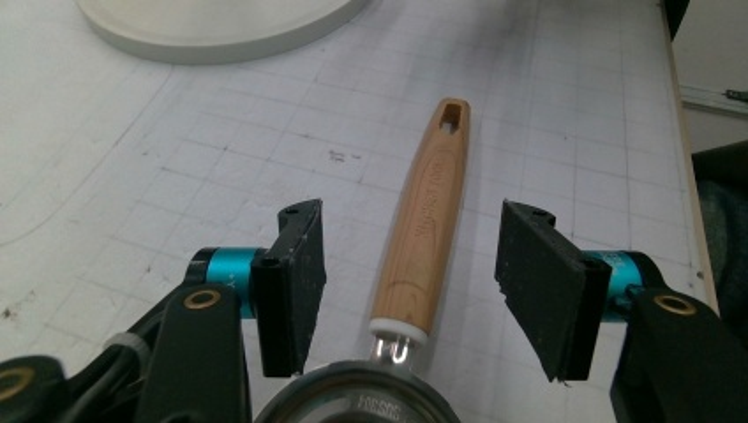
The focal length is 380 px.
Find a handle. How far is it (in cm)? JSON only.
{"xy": [426, 230], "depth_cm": 14.5}
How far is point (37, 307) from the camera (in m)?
0.150
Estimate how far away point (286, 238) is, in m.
0.082
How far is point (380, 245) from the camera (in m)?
0.163
